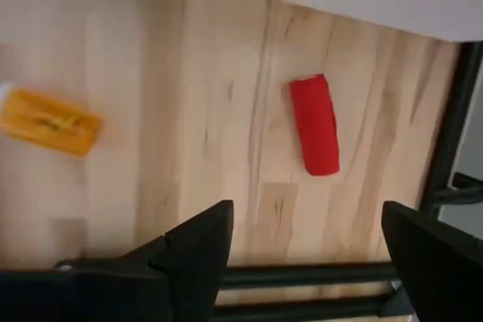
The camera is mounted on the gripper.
how far till the fingertips are even with the red cylinder
I need it in centimeters. A rough figure will do.
Answer:
20 cm
Is the red cylinder right of the gripper or left of it?
Answer:
Right
